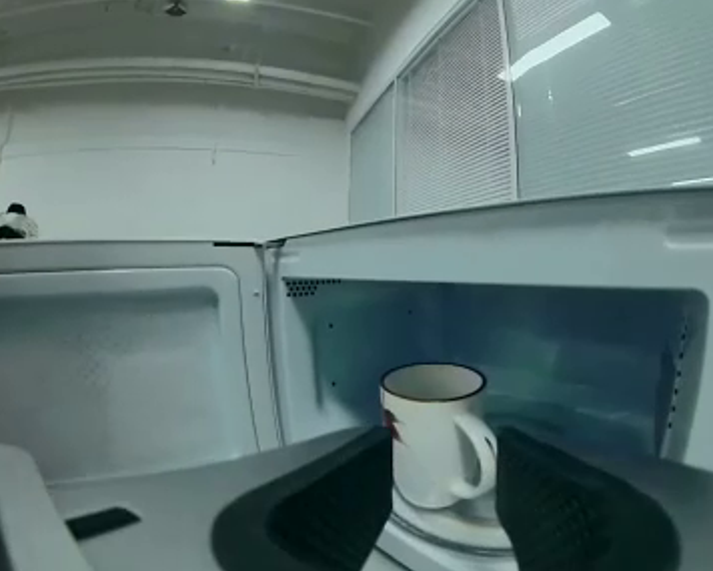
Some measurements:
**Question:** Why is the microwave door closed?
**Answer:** It isn't closed; the microwave door is swung open to the left.

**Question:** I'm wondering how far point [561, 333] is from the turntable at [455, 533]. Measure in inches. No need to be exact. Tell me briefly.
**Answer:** It comes to 10 inches.

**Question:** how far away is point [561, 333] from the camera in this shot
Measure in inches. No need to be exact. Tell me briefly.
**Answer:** Close to 12 inches.

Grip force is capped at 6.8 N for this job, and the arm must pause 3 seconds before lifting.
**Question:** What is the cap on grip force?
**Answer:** 6.8 N

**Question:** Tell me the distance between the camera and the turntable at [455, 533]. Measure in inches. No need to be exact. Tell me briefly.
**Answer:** I'd say 7 inches.

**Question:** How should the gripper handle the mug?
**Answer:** Grip it gently but firmly and keep it upright, in case there is liquid inside.

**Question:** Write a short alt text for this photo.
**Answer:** Gripper reaching for a mug at a microwave

